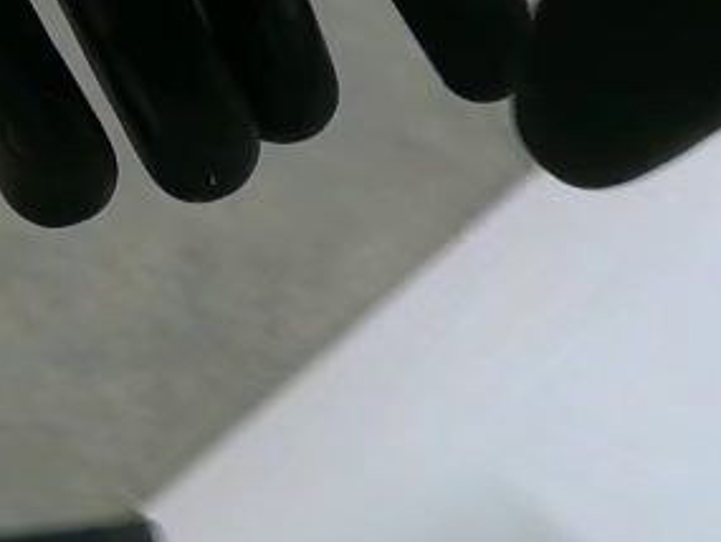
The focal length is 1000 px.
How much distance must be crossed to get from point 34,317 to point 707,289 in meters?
0.368

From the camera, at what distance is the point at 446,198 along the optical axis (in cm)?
63.2

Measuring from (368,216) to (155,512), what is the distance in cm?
22.2

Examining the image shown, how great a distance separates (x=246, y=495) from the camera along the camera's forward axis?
0.547m

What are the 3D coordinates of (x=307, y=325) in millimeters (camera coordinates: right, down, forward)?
(-34, 33, 623)

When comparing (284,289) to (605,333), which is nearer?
(605,333)

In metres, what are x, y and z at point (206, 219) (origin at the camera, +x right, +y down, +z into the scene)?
(-0.092, -0.032, 0.590)

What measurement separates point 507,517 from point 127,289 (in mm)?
290

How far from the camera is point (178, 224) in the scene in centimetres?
58.6

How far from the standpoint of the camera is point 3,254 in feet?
1.839

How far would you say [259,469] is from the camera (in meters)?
0.562

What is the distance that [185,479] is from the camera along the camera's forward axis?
616mm

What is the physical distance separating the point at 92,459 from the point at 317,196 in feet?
0.688

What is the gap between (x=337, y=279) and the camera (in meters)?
0.623

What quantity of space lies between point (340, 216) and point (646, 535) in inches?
12.67

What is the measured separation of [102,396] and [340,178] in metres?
0.194

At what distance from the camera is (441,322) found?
56.4 cm

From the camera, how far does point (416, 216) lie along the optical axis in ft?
2.061

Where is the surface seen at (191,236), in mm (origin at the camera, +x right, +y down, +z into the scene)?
(-101, -21, 590)

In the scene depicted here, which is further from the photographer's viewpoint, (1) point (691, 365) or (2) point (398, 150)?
(2) point (398, 150)

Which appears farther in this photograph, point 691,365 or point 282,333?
point 282,333
